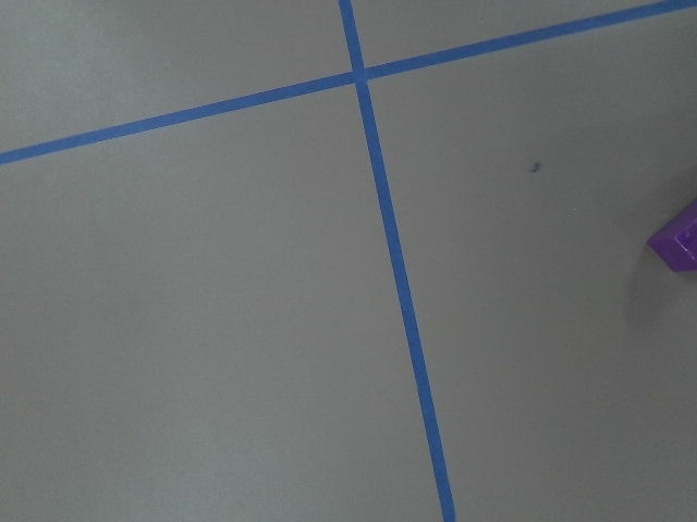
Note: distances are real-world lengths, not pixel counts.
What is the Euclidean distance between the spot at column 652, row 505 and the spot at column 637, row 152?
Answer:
roughly 26.9 centimetres
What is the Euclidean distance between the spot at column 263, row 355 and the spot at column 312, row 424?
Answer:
roughly 6.8 centimetres
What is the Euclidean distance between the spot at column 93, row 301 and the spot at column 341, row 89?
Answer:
roughly 27.1 centimetres
